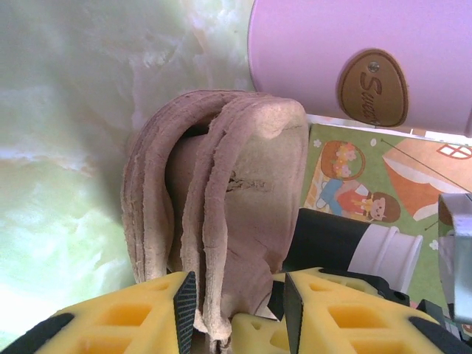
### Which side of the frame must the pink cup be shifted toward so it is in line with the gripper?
left

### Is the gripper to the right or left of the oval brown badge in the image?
left

